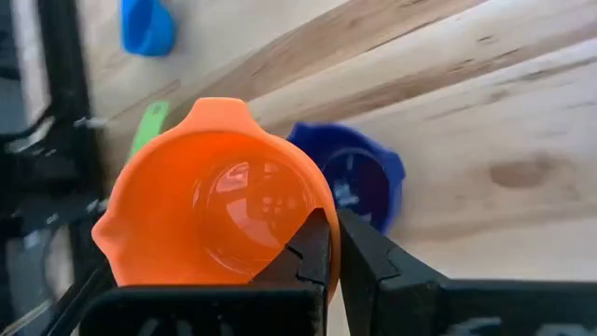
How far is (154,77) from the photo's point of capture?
315 mm

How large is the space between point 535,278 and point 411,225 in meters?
0.073

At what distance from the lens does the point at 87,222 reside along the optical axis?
1.184ft

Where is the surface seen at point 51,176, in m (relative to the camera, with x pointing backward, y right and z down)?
(-0.353, -0.296, 0.009)

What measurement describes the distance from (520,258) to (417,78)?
0.411ft

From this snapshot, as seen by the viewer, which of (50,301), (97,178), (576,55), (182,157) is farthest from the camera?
(50,301)

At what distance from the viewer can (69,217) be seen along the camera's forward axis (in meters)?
0.366

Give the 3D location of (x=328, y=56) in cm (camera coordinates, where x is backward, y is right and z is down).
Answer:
(-22.7, 1.9, -8.4)

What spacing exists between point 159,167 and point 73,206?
1.134ft

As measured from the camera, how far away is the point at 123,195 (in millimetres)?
104

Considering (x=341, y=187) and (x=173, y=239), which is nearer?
(x=173, y=239)

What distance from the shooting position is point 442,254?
0.639 feet

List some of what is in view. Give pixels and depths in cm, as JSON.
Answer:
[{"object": "orange cup", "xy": [210, 210], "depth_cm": 13.1}]

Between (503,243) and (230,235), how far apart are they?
159mm

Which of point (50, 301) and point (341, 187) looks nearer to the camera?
point (341, 187)

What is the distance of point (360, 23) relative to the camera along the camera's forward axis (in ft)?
0.705

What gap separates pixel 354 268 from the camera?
73 mm

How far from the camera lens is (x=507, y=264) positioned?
0.179 m
